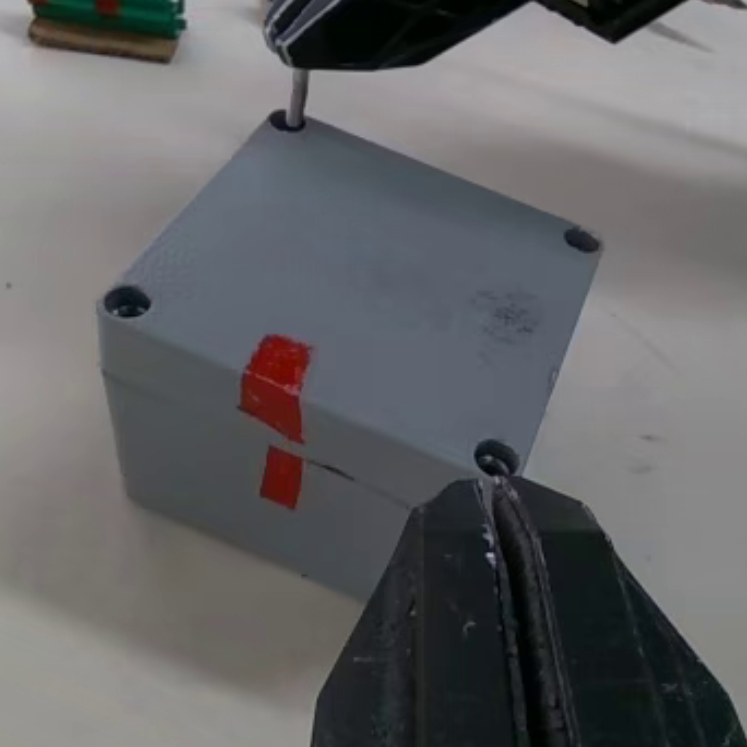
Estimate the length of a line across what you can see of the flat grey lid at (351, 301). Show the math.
Physical size ≈ 7.4 cm
Edge pixels: (170, 229), (553, 382)
Size in the image = √((553 − 170)² + (382 − 229)²) = 412 px
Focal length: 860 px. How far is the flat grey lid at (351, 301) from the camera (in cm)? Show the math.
Distance from the camera = focal length × physical size / size in the image = 860 × 7.4 / 412 = 15.4 cm
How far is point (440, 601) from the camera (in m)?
0.070
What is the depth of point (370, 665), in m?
0.069
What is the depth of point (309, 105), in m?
0.278
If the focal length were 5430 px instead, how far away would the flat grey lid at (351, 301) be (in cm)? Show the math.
Distance from the camera = focal length × physical size / size in the image = 5430 × 7.4 / 412 = 97.5 cm
